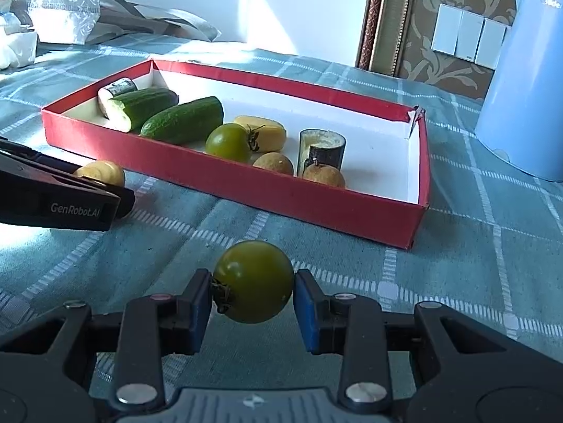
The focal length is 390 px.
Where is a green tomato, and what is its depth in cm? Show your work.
Position in the image: (254, 271)
Endpoints: (247, 241), (262, 321)
Size in pixels = √((262 - 247)² + (321 - 241)²) = 81 px
True size ≈ 3.0 cm
Depth = focal length × true size / size in pixels = 390 × 3.0 / 81 = 14.4 cm
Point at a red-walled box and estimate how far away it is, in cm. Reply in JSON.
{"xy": [385, 201], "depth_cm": 23.0}
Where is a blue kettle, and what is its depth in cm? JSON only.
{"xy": [538, 111], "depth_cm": 35.3}
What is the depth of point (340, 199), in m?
0.24
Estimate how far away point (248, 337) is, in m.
0.18
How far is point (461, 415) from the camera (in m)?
0.05
